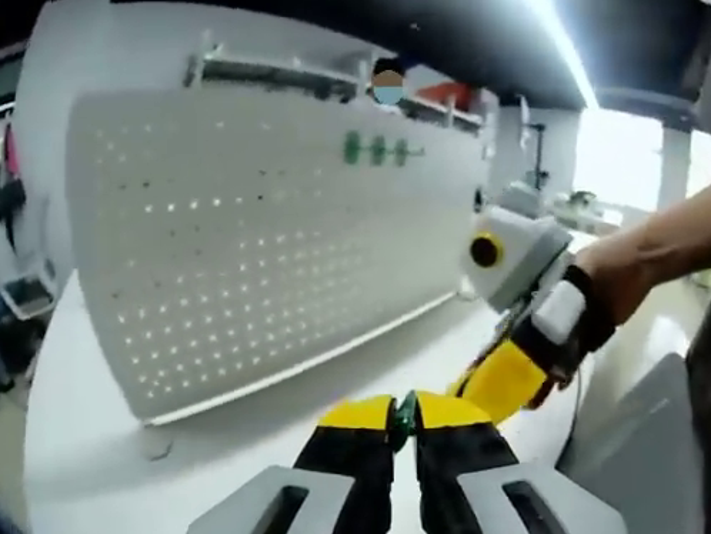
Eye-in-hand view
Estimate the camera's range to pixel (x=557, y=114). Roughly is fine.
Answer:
3.84 meters
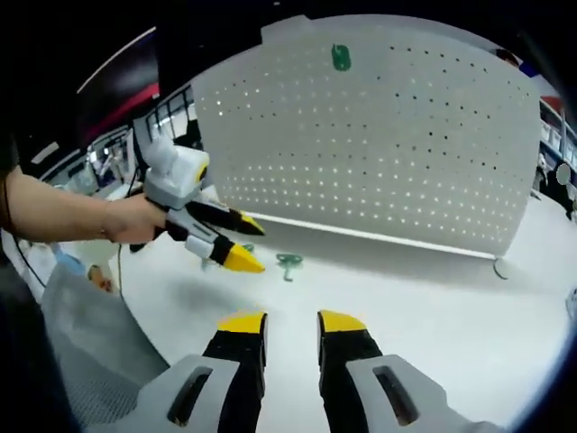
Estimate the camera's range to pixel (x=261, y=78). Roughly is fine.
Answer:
0.26 meters
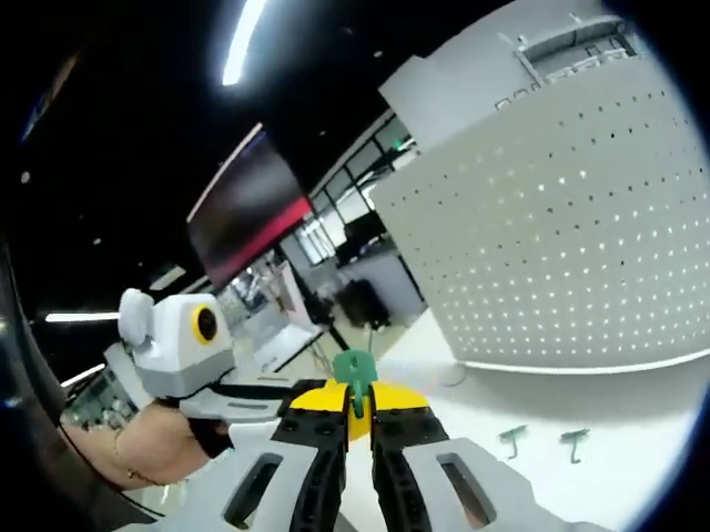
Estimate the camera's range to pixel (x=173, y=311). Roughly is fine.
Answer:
0.11 meters
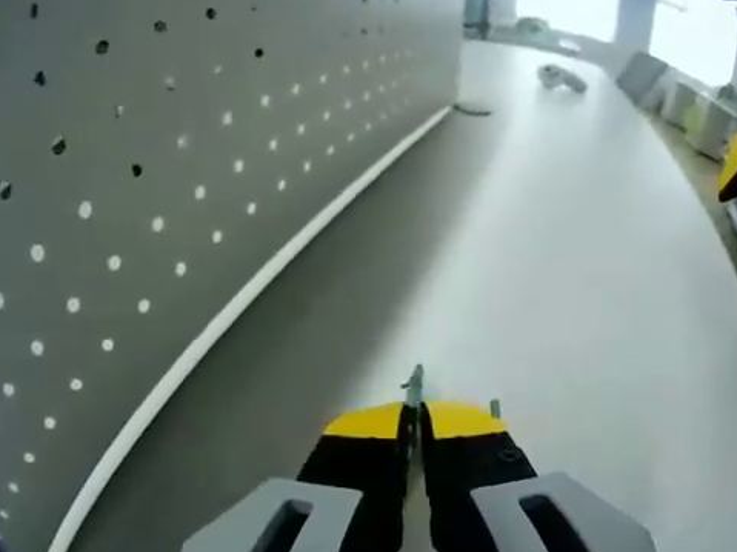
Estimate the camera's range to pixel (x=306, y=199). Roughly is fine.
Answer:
0.21 meters
